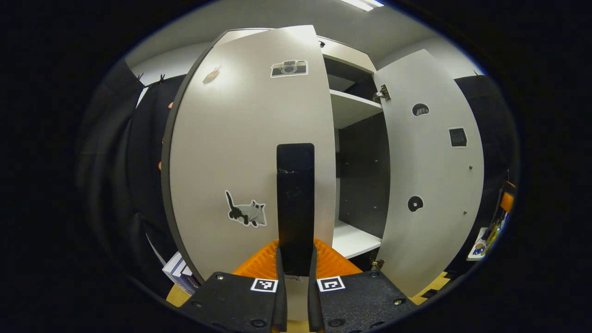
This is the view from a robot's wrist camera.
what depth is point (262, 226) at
15.0 centimetres
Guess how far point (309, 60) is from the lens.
14.9 centimetres
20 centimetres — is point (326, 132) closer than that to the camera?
yes
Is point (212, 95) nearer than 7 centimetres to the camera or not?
no
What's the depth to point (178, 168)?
13.4 centimetres
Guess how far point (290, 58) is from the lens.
14.9 centimetres
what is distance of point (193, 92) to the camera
12.6 centimetres
